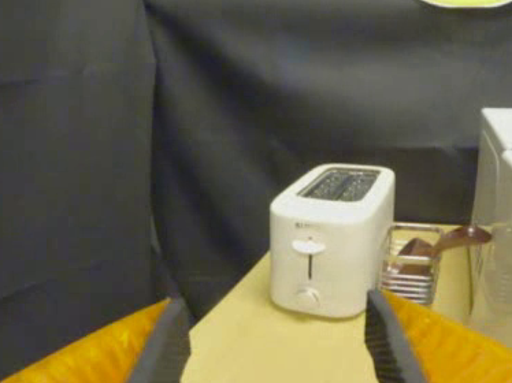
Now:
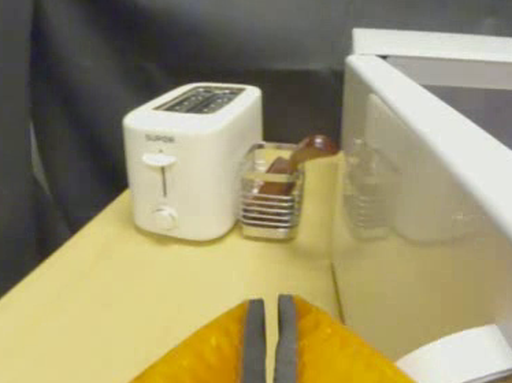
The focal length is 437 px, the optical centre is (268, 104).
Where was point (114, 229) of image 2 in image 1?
[250, 305]
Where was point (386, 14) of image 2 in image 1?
[507, 88]
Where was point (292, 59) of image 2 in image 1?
[417, 137]
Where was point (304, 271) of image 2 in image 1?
hidden
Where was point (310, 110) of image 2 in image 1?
[436, 187]
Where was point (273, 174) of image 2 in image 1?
[413, 256]
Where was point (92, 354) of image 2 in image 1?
out of view
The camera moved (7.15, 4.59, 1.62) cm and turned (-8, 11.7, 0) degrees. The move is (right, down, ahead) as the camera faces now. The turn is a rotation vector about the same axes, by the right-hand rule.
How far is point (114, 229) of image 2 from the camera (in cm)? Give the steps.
Same point in image 1: (250, 305)
Lens distortion: too large to triangulate
Depth ≈ 55.6 cm
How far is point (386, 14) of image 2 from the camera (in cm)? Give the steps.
Same point in image 1: (507, 88)
Lens distortion: too large to triangulate
Depth ≈ 78.5 cm
